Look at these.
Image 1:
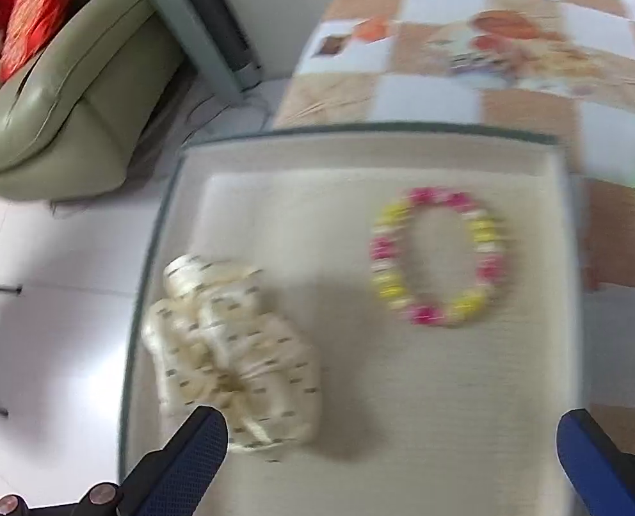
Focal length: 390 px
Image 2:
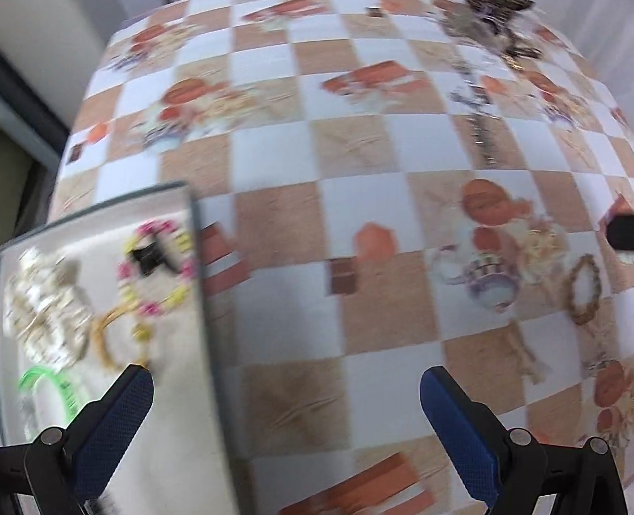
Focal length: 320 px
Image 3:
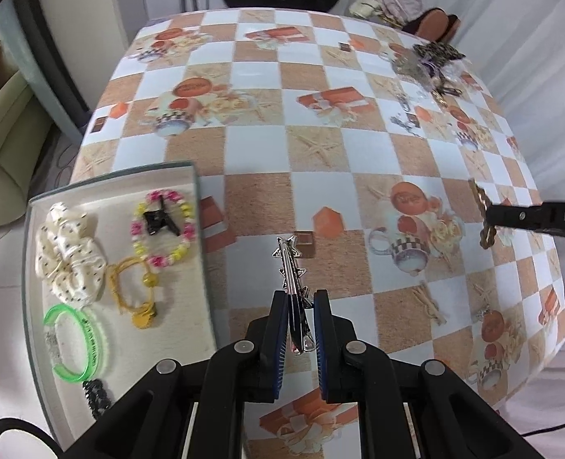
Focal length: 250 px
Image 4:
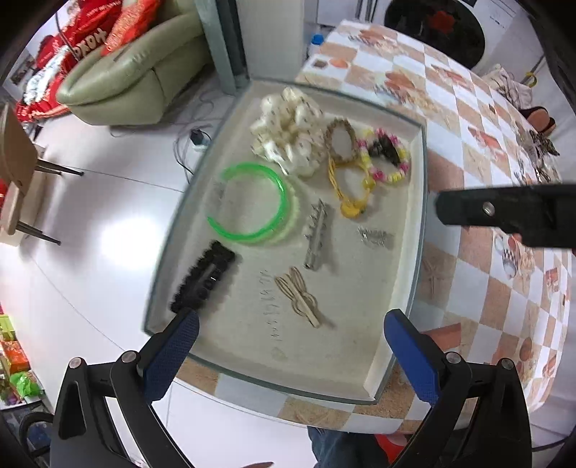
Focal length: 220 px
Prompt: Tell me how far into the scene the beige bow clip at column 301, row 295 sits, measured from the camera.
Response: 18.7 cm

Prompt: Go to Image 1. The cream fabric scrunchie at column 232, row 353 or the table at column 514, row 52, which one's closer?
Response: the cream fabric scrunchie

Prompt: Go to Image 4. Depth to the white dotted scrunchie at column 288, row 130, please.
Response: 19.1 cm

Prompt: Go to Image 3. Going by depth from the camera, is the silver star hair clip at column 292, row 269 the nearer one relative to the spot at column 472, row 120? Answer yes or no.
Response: yes

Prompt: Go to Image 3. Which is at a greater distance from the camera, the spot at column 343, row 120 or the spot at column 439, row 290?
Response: the spot at column 343, row 120

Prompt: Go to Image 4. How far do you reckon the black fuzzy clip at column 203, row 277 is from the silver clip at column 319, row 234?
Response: 11.0 cm

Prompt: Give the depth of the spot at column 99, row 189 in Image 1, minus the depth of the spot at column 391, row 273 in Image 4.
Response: 74.6 cm

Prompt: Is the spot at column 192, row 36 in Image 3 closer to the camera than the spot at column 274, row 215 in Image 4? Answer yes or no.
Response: no

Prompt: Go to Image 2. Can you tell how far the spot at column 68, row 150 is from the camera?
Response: 26.2 cm

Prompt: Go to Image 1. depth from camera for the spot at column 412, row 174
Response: 21.1 cm

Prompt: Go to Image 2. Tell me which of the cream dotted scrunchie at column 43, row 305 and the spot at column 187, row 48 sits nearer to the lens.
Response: the cream dotted scrunchie at column 43, row 305

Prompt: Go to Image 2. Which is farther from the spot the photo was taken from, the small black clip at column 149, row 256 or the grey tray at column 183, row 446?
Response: the small black clip

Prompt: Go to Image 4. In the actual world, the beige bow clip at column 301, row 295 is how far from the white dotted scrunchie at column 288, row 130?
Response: 15.3 cm

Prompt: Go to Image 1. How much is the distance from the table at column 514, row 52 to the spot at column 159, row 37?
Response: 94.4 cm

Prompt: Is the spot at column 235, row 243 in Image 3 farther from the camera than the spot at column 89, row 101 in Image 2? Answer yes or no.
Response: no

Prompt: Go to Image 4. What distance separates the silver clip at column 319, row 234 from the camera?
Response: 19.5 cm

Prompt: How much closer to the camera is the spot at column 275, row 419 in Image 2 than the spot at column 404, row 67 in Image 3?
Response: 14.5 cm

